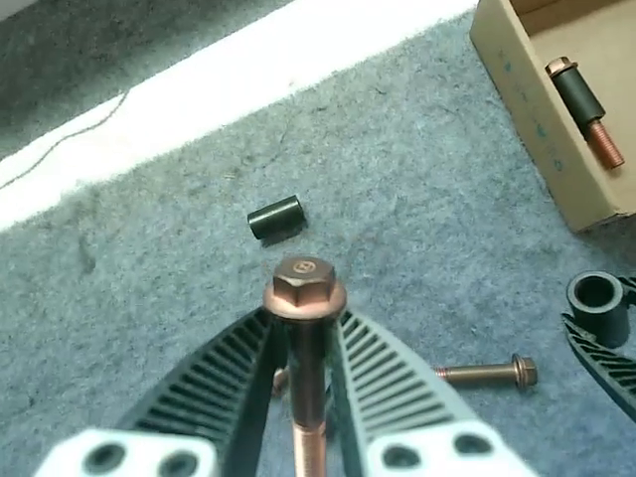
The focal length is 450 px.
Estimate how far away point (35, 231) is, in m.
0.323
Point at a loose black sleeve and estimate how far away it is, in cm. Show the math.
Location: (274, 217)
Opposite edges: (251, 229), (302, 209)
Apparent size = sqrt((302 - 251)^2 + (229 - 209)^2) = 55 px
Physical size: about 3.5 cm
Distance = focal length * physical size / apparent size = 450 * 3.5 / 55 = 28.6 cm
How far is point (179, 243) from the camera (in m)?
0.304
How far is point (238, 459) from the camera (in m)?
0.084
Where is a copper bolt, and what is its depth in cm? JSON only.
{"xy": [303, 290], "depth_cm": 10.9}
